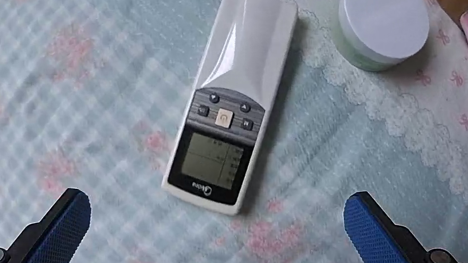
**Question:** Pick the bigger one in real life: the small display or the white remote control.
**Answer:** the white remote control

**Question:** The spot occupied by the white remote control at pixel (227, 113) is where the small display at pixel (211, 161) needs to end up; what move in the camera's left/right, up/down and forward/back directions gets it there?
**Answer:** right by 1.1 cm, up by 3.3 cm, forward by 0.1 cm

